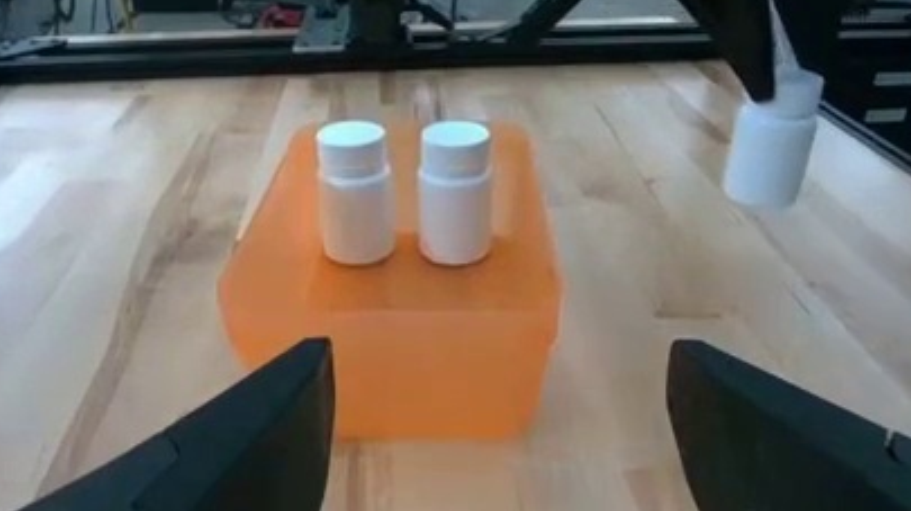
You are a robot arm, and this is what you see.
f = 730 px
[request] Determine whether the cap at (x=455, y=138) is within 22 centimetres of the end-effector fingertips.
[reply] no
